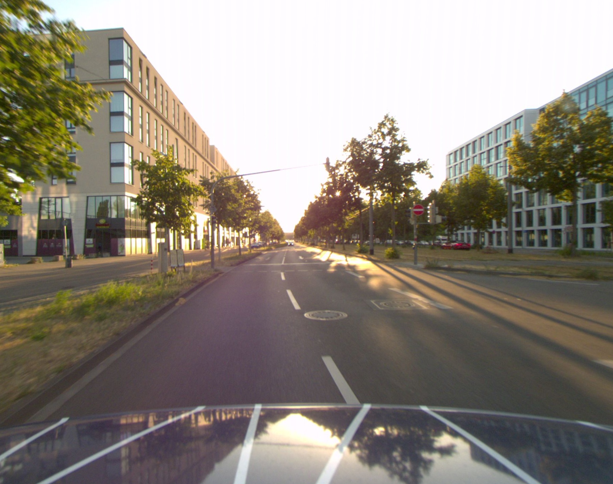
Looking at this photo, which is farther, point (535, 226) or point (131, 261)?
point (535, 226)

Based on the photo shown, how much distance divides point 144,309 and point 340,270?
461 inches

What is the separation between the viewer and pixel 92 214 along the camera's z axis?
32758 mm

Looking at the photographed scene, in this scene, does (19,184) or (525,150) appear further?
(525,150)

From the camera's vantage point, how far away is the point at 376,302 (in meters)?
8.72

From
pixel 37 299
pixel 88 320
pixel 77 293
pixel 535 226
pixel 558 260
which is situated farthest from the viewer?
pixel 535 226

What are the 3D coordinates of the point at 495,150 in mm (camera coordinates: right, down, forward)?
(36769, -18406, 71397)

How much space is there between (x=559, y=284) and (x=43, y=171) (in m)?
13.9

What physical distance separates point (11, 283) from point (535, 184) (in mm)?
30460

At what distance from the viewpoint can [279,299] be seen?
9.07 meters

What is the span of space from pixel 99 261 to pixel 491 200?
3647cm

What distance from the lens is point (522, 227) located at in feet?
211

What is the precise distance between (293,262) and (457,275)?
40.8 feet

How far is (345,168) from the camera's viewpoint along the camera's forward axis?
31331 mm

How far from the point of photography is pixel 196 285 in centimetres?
1100

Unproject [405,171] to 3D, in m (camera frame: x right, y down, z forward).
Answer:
(5.86, -4.37, 21.20)

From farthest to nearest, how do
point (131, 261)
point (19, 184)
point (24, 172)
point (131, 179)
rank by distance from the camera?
point (131, 179) > point (131, 261) > point (24, 172) > point (19, 184)

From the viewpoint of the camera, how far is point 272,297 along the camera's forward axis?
31.0 feet

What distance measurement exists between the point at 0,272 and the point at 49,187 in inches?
745

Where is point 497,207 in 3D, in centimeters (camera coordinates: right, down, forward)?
(1602, -296, 3084)

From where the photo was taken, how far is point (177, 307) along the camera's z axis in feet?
25.5

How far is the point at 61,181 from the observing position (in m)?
4.15

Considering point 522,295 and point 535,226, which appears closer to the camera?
point 522,295
